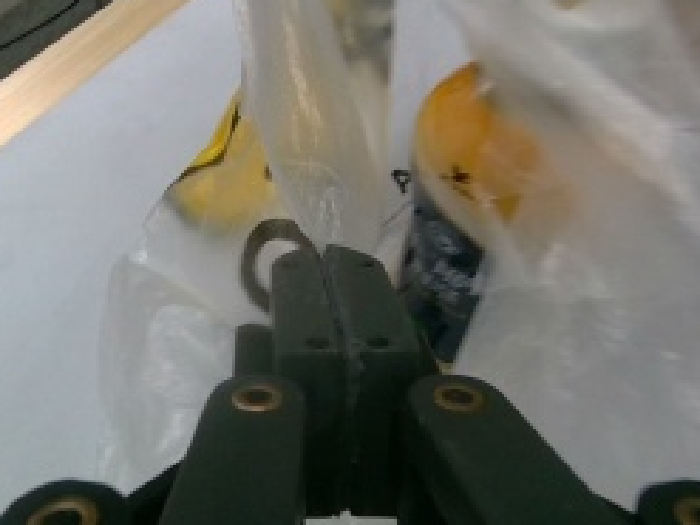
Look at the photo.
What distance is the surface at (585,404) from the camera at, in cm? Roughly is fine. Approx. 26 centimeters.
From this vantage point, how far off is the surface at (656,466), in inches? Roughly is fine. Approx. 10 inches.
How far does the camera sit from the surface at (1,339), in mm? Approx. 265 millimeters.
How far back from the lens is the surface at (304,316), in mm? Approx. 89 millimeters.
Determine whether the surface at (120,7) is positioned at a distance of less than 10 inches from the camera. No.
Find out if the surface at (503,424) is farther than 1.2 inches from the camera Yes.
